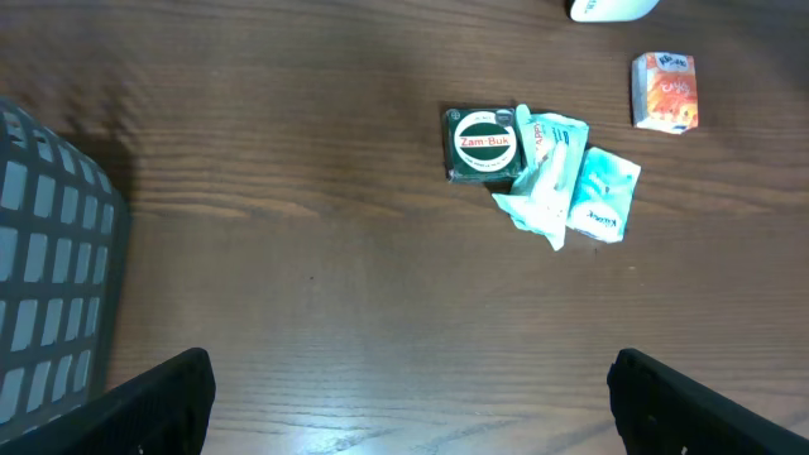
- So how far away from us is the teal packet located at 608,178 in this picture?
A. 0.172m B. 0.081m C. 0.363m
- C
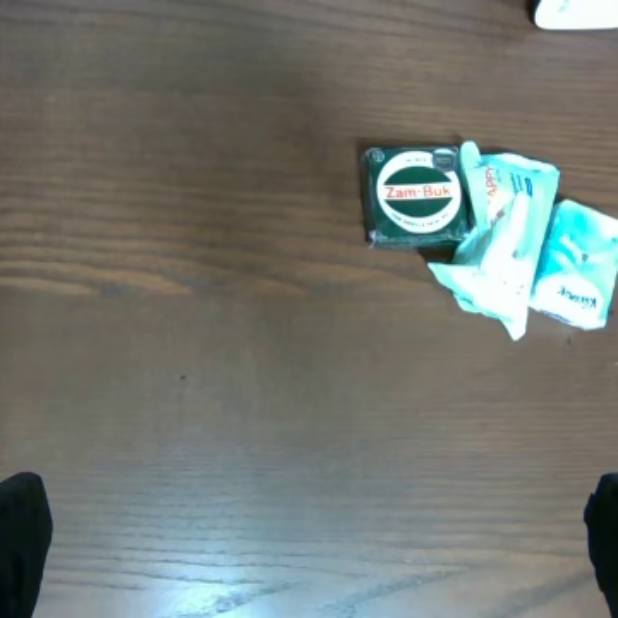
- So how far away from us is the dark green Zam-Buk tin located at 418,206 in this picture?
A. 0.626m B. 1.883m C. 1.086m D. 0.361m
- D
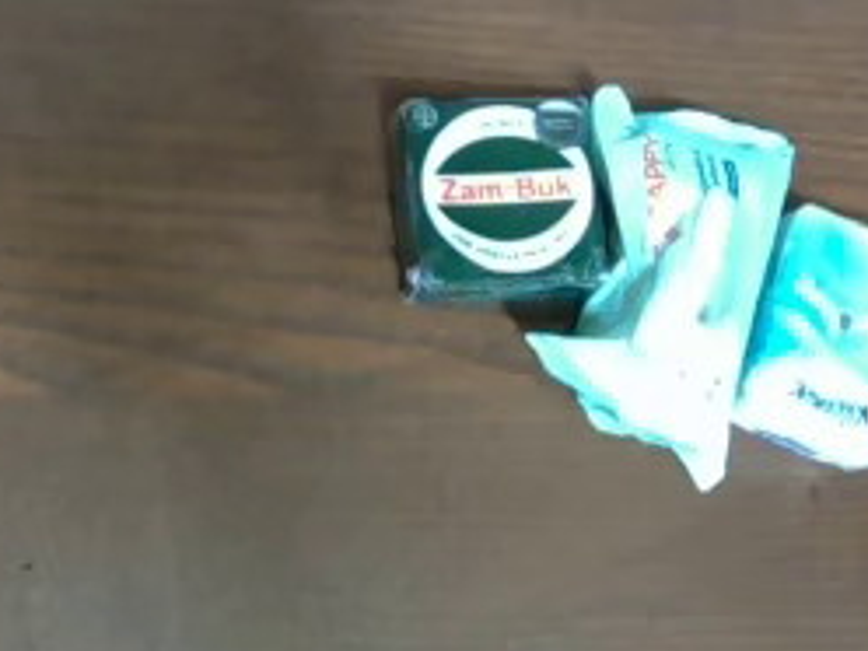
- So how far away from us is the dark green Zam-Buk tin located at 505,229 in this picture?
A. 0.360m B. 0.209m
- A
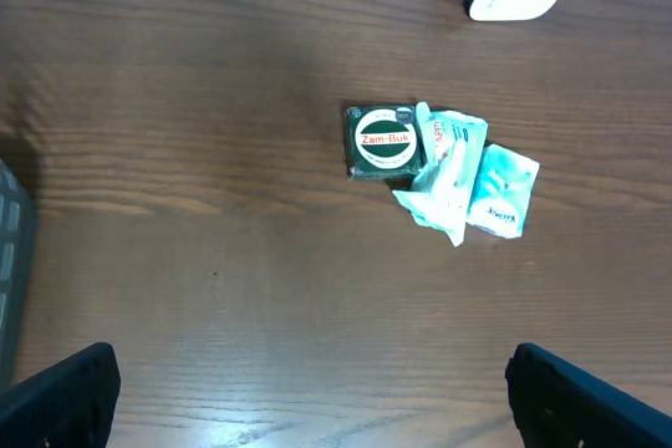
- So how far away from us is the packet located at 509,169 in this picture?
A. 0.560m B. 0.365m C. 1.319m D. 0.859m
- B
